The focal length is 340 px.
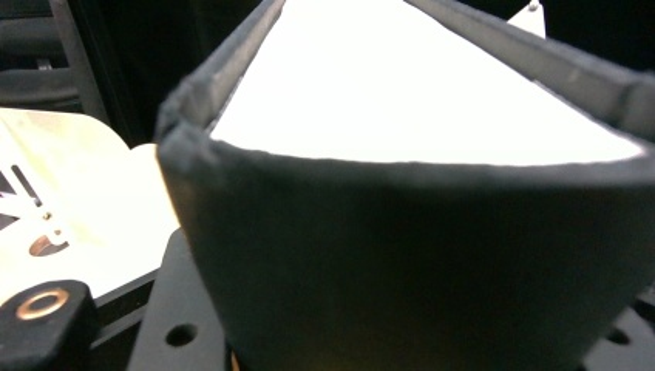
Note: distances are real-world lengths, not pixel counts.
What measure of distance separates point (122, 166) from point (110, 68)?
1215 mm

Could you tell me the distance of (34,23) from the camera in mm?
1649

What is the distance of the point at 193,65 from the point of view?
127.7 centimetres

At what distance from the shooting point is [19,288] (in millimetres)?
347

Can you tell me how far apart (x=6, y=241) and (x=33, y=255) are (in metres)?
0.055

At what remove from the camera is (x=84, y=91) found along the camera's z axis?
1.290 m

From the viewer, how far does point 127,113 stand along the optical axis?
134.9 centimetres

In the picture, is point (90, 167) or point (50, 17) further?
point (50, 17)

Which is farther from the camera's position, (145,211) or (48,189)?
(145,211)

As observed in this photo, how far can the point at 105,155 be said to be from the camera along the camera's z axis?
0.992ft

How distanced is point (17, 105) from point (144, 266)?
5.620 ft

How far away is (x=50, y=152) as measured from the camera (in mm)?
320

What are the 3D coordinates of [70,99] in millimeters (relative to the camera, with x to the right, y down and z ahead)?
(-1181, -395, 1526)

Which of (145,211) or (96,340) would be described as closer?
(96,340)

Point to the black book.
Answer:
(402, 249)

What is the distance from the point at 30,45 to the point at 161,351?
2.359 meters

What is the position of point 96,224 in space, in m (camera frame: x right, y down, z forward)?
(-0.256, 0.044, 0.369)

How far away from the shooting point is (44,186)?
0.350 metres
